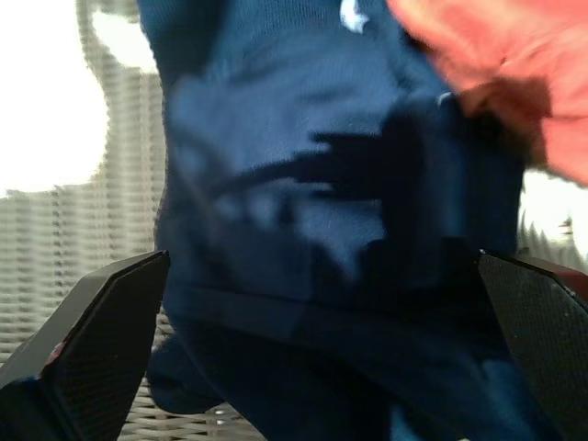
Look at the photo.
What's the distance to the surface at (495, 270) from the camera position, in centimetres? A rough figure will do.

10 centimetres

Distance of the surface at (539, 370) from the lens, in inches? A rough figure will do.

3 inches

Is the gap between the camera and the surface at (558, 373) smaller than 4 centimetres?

no

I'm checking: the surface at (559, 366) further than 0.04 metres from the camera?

yes

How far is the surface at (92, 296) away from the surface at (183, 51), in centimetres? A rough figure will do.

10 centimetres

